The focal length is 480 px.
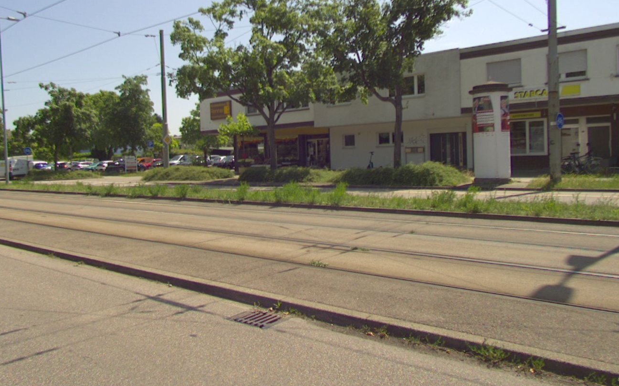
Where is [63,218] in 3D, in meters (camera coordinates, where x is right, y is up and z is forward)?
(-6.82, -0.70, 12.69)

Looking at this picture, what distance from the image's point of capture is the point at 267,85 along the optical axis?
2928cm

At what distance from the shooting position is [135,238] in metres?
9.17

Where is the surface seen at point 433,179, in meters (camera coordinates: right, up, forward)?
(5.28, 0.60, 21.25)

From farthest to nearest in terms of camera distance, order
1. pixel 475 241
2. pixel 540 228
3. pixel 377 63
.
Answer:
pixel 377 63, pixel 540 228, pixel 475 241

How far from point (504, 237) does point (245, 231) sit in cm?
470

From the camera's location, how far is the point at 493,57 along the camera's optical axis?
26710 millimetres

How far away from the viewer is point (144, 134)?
152 feet

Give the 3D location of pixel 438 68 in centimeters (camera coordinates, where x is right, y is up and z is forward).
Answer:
(741, 709, 2835)

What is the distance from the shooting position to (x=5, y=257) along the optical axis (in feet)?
25.8

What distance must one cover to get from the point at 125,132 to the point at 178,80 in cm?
2426

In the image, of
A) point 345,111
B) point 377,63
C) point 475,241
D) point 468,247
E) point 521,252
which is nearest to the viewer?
point 521,252

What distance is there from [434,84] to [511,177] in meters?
9.60

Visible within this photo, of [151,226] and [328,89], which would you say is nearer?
[151,226]

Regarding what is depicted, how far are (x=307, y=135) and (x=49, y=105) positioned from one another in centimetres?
2709

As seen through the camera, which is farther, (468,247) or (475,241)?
(475,241)

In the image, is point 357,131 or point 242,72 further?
point 357,131

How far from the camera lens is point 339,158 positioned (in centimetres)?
3495

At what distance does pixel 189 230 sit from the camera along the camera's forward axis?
990cm

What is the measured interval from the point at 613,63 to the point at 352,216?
757 inches

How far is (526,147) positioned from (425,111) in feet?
29.2

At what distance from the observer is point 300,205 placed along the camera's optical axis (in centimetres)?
1317

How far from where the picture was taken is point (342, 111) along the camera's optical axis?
106 feet
